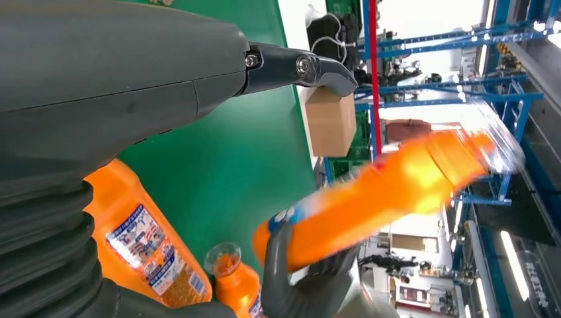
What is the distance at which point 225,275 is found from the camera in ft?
1.585

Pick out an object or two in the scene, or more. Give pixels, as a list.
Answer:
- lifted bottle [391, 192]

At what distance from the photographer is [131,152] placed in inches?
13.77

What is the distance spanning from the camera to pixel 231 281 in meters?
0.487
